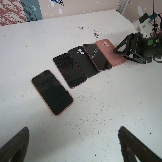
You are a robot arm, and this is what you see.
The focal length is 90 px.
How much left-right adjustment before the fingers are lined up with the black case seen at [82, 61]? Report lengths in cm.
Right: 4.4 cm
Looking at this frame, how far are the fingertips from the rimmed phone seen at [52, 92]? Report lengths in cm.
Around 20.7 cm
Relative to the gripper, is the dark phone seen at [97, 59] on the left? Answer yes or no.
No
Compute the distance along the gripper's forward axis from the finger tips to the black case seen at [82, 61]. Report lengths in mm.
Around 302 mm
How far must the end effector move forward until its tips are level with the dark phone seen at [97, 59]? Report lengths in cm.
Around 31.8 cm
